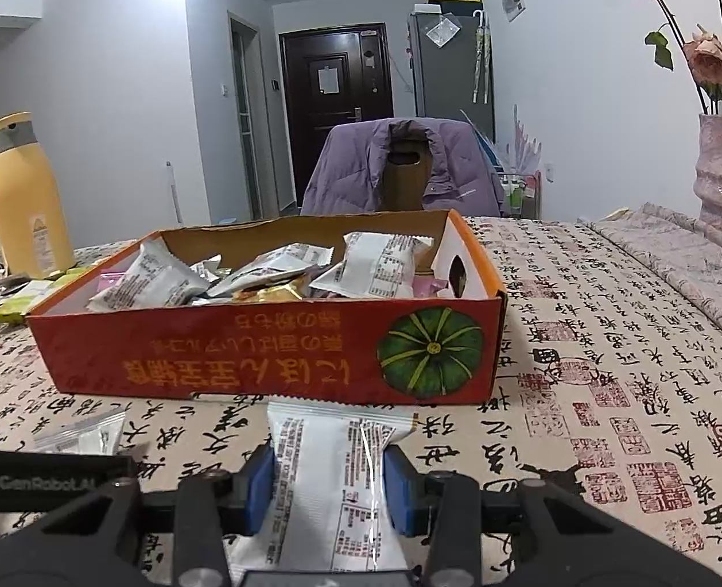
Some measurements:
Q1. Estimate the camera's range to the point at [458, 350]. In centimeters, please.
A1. about 22.8 centimeters

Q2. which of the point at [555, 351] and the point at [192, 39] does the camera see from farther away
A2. the point at [192, 39]

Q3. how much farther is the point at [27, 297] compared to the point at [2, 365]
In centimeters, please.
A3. about 13.1 centimeters

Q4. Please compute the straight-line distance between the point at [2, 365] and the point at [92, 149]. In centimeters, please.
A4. about 304.5 centimeters

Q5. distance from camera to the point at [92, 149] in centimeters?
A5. about 261.5 centimeters

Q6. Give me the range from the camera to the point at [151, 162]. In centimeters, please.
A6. about 266.2 centimeters

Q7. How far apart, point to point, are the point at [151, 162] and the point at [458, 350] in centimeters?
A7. about 302.3 centimeters

